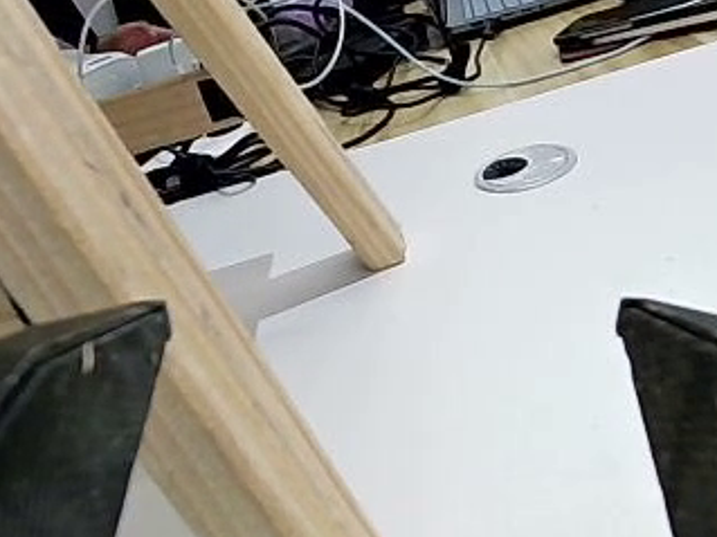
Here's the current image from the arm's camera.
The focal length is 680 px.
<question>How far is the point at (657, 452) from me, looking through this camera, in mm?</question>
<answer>89 millimetres</answer>
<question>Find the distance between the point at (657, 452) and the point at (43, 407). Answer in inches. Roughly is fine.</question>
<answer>3 inches</answer>
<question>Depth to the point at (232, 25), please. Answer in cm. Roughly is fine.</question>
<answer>29 centimetres</answer>
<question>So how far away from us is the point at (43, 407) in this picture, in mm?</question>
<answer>71 millimetres</answer>
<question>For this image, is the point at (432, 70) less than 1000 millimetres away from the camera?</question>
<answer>yes</answer>
